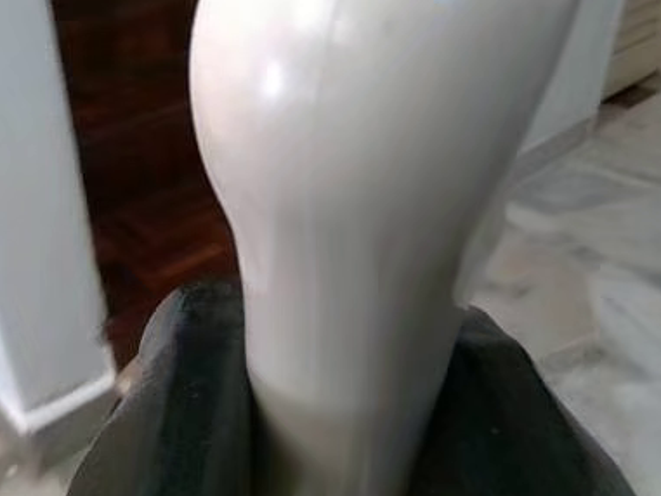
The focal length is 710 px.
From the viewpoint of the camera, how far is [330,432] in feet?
0.228

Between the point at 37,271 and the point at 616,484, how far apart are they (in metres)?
0.885

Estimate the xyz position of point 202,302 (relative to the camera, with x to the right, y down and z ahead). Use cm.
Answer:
(-1.5, 0.6, 8.0)

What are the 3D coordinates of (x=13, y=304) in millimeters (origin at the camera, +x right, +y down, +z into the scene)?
(-395, 70, 849)

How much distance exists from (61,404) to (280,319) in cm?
98.8

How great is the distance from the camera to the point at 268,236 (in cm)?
6.0

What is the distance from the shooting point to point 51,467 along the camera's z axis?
0.977 metres

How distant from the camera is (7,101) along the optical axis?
76.5 cm

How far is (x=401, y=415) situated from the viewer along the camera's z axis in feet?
0.229

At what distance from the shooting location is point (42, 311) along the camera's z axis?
0.882m

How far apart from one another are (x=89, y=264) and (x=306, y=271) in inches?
35.52

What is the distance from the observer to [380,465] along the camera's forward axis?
0.074 meters

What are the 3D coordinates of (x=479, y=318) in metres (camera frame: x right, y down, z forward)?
(0.017, 0.008, 0.081)

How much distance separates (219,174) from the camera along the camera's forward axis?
6.1 cm

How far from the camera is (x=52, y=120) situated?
806 millimetres
